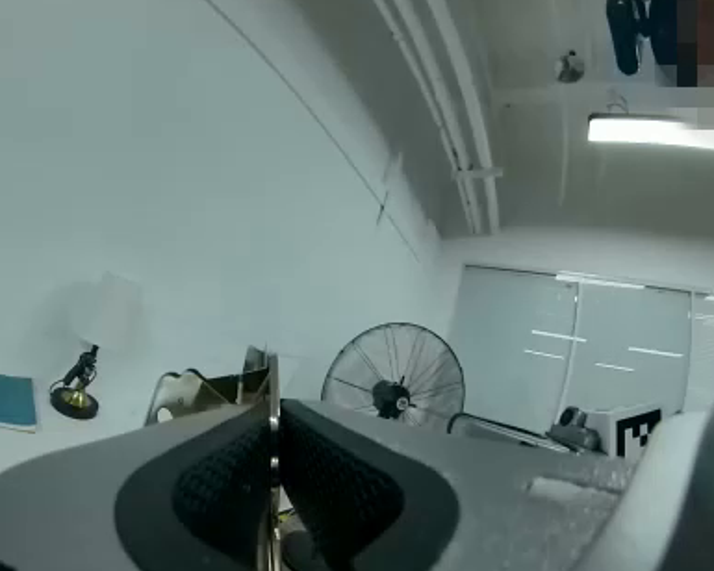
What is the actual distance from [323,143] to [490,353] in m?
2.263

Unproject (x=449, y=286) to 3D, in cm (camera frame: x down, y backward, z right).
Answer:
(1.7, -286.7, 92.8)

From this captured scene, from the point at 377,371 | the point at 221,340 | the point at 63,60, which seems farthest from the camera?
the point at 377,371

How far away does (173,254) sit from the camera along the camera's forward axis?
79.0 centimetres

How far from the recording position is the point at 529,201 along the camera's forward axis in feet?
9.171

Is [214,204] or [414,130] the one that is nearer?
[214,204]

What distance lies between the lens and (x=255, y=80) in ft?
3.112

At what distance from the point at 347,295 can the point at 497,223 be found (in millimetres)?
1889

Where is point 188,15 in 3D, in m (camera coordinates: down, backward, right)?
(-1.017, -0.636, -0.564)

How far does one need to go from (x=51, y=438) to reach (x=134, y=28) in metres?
1.330

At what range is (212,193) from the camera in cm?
87.9

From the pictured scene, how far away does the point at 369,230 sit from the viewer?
1835 mm

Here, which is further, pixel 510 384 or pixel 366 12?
pixel 510 384

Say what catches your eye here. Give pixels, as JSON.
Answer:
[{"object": "strip light", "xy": [661, 132]}]

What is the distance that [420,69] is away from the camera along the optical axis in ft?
4.725

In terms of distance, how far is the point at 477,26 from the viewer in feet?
5.811

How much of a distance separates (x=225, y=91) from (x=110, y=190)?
1.957 feet

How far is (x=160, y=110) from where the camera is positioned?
656 millimetres
